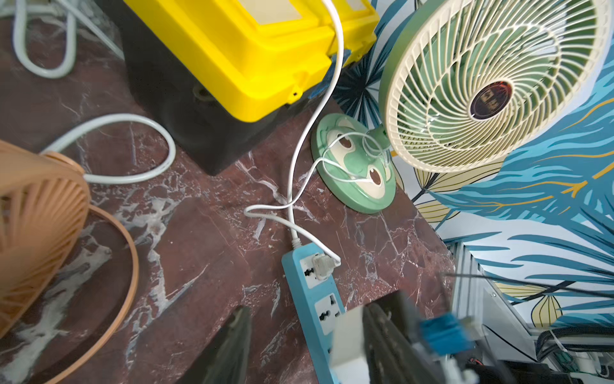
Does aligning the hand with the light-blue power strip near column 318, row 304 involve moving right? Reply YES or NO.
YES
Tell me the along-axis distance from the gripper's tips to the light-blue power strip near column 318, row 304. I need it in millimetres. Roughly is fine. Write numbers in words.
one hundred ten millimetres
